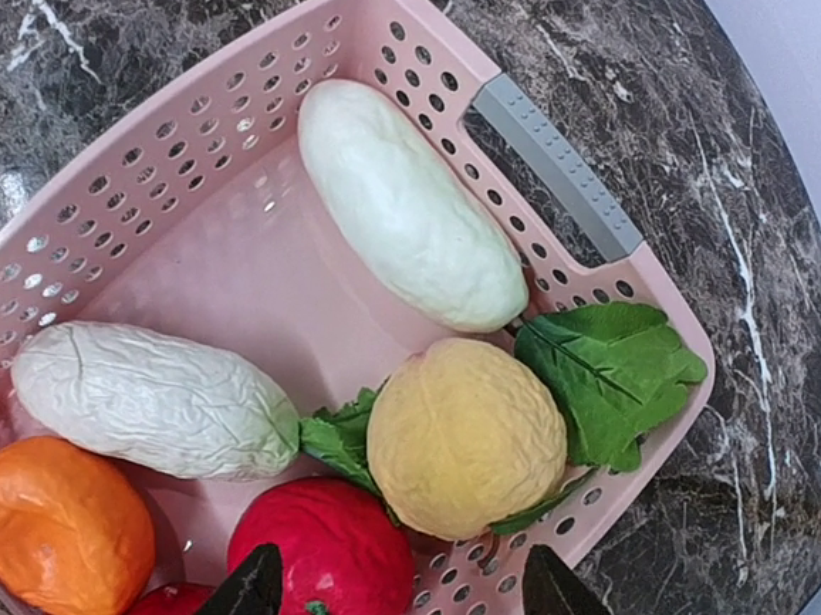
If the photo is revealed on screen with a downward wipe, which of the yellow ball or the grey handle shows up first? the grey handle
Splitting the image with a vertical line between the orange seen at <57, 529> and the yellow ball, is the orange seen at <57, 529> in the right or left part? left
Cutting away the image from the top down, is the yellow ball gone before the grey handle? no
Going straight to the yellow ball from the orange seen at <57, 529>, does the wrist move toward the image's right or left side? right
